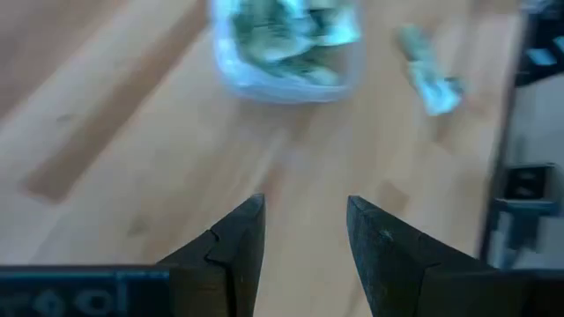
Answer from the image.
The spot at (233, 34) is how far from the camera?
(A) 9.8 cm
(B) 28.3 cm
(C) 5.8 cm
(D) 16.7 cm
(D)
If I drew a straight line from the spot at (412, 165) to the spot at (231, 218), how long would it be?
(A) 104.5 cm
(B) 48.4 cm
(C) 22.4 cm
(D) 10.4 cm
(C)
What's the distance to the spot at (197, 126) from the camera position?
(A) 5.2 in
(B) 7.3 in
(B)
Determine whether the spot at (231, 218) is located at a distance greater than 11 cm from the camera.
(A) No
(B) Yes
(A)
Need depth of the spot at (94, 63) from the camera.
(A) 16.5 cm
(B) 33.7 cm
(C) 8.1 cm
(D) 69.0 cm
(A)
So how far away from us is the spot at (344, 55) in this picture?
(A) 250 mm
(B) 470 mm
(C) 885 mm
(A)
